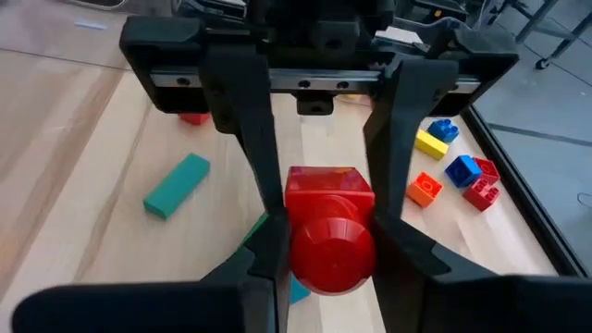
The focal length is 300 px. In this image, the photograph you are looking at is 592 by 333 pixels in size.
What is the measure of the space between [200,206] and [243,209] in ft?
0.138

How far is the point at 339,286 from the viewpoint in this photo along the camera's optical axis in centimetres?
8.7

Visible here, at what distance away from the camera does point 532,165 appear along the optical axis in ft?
6.809

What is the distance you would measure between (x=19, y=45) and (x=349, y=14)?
0.433 meters

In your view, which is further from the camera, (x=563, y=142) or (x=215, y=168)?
(x=563, y=142)

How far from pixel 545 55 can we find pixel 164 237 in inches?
173.85

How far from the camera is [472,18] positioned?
3210 millimetres

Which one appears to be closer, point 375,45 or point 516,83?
point 375,45

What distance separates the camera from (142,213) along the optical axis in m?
0.271

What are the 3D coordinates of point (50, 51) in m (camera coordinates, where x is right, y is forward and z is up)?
(-0.308, 0.368, 0.146)

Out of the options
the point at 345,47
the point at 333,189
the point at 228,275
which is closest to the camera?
the point at 228,275

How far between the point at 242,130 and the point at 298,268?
64 millimetres

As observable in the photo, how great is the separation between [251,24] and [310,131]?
0.267 m

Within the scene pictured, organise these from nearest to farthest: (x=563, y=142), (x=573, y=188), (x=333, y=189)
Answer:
(x=333, y=189), (x=573, y=188), (x=563, y=142)

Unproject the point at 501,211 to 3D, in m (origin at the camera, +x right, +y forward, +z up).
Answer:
(0.273, 0.398, -0.057)

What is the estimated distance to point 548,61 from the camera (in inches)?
126.25

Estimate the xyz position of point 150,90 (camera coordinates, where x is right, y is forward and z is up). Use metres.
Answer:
(-0.074, 0.150, 0.039)

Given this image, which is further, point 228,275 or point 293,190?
point 293,190

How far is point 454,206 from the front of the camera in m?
0.381

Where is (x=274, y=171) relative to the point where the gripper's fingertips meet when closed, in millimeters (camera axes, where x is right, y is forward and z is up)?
(-20, 15, 17)

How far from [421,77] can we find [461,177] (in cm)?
32.1

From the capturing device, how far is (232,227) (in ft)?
0.938

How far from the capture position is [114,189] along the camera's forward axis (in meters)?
0.278

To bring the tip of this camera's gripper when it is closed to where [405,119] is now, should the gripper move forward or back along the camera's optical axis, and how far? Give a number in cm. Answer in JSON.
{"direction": "forward", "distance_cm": 2.5}

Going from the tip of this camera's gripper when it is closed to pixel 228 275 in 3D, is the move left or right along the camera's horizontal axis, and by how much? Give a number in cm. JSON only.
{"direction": "left", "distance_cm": 2.5}

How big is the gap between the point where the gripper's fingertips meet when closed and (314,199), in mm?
12

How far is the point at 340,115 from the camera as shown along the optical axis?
44.1 cm
